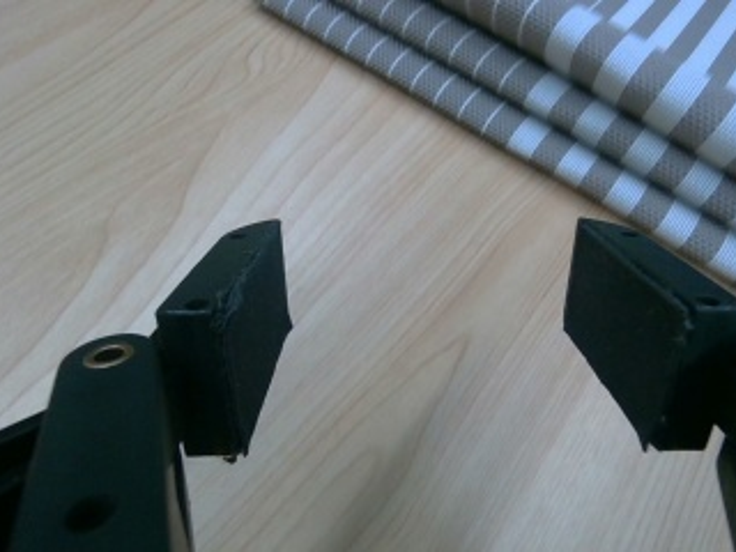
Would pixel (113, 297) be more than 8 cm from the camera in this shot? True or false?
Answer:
True.
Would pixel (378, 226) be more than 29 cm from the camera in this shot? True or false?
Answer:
False.
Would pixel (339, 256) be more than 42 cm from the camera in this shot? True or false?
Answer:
False.
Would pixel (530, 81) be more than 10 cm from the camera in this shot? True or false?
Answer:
True.
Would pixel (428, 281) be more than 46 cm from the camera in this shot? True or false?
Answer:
False.
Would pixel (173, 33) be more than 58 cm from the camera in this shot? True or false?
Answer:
False.
